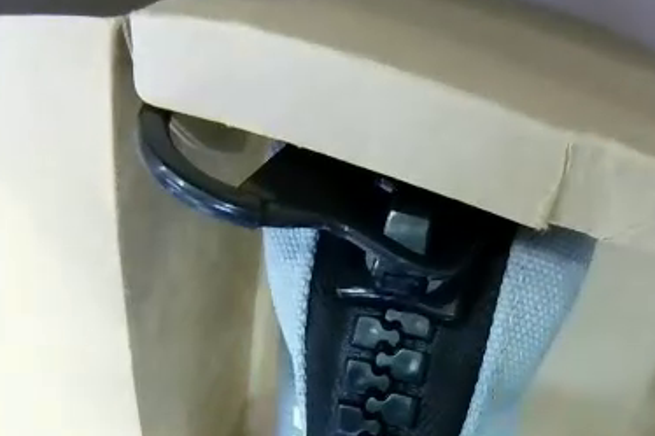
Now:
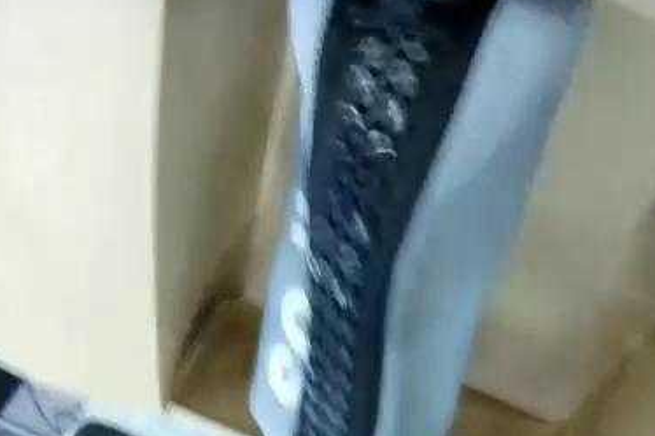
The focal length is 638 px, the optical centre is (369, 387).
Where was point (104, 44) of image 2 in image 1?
[61, 302]
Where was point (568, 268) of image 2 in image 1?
[576, 434]
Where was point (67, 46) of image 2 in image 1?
[21, 299]
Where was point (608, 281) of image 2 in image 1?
out of view
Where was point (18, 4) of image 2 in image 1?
out of view
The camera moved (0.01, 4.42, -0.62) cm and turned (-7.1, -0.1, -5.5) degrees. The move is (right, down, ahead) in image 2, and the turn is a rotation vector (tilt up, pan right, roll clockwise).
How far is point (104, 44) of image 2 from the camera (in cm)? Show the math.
In image 1: (61, 302)
Lens distortion: too large to triangulate
Depth by eye ≈ 13.5 cm
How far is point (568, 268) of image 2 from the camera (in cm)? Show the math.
In image 1: (576, 434)
Lens distortion: too large to triangulate
Depth by eye ≈ 24.7 cm
